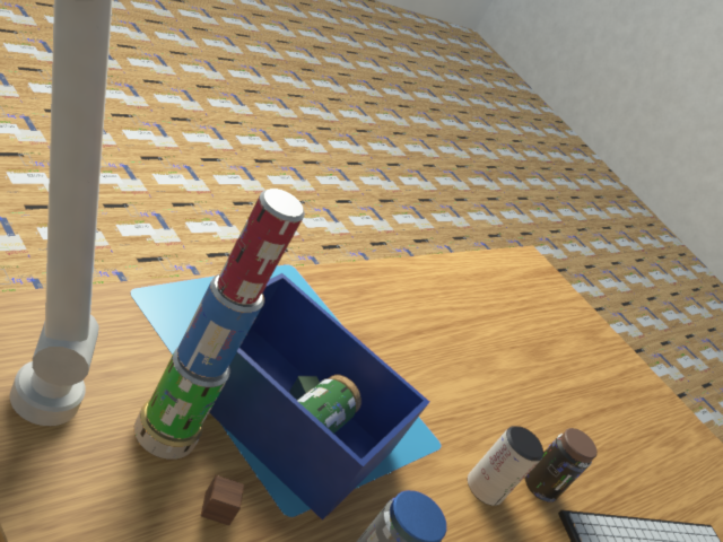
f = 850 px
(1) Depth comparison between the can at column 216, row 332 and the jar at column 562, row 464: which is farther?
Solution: The jar
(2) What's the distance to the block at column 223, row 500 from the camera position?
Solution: 41.1in
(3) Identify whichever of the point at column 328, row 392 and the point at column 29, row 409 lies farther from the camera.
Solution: The point at column 328, row 392
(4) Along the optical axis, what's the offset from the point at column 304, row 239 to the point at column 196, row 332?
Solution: -74.6in
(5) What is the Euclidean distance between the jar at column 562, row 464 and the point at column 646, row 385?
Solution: 23.2in
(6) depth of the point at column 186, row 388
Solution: 40.6in
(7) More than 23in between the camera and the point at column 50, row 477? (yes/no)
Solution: Yes
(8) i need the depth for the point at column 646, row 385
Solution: 72.7in
